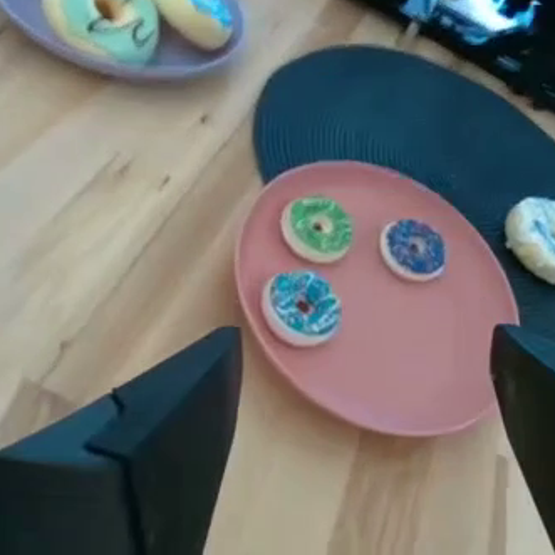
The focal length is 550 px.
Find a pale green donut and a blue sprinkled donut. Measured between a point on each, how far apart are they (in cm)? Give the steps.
Pale green donut: pixel (101, 10), depth ≈ 38.0 cm
Blue sprinkled donut: pixel (409, 242), depth ≈ 39.0 cm
Offset across the image ≈ 27.3 cm
Depth offset = 39.0 - 38.0 = 1.0 cm
Total distance = √(offset across the image² + depth offset²) = √(27.3² + 1.0²) = 27.3 cm
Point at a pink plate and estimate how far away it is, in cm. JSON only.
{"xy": [394, 376], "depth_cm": 33.4}
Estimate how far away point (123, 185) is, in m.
0.351
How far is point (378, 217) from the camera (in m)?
0.404
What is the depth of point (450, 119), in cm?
55.7
